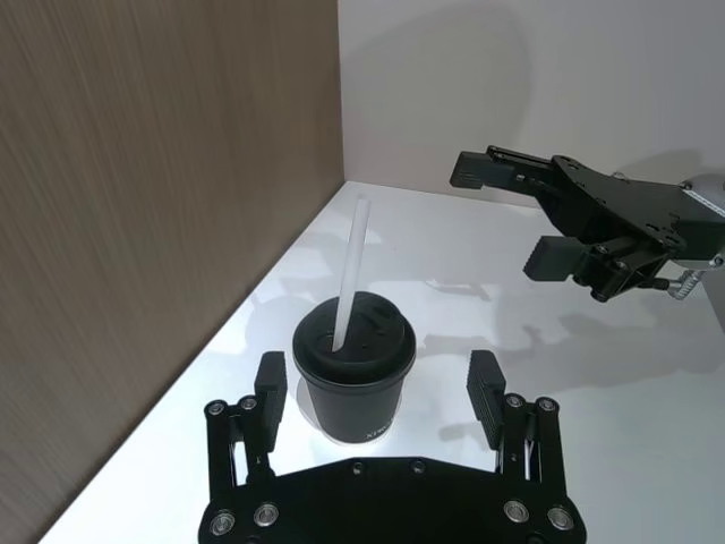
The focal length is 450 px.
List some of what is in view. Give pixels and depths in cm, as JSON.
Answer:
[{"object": "cup", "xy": [352, 382], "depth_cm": 29.4}]

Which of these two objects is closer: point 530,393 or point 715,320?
point 530,393

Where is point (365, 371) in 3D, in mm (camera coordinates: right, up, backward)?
(3, -64, -296)

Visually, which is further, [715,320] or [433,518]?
[715,320]

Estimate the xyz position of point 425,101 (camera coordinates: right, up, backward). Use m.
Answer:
(0.092, 0.249, -0.638)

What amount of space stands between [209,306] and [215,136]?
0.166 metres

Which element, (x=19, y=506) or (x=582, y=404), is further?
(x=582, y=404)

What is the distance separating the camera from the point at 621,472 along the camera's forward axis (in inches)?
13.46

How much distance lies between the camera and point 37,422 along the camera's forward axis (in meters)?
0.286

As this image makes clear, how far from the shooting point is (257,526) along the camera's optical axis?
0.339 feet

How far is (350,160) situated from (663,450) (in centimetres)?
56.4

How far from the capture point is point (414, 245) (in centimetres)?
60.0

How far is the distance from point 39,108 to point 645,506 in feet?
1.558

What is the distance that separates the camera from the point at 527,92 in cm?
59.0

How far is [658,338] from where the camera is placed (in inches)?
18.10

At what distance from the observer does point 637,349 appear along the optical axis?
0.447m

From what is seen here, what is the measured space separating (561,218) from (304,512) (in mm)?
201

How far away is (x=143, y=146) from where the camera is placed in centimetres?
32.6
